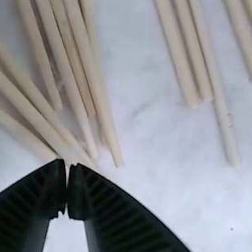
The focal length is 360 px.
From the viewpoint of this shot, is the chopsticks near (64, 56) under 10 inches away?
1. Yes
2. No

1

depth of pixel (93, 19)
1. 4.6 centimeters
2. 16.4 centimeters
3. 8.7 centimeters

2

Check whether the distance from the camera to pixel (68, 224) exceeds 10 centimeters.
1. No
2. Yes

2

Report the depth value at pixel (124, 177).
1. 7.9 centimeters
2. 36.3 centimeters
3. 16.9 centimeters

3

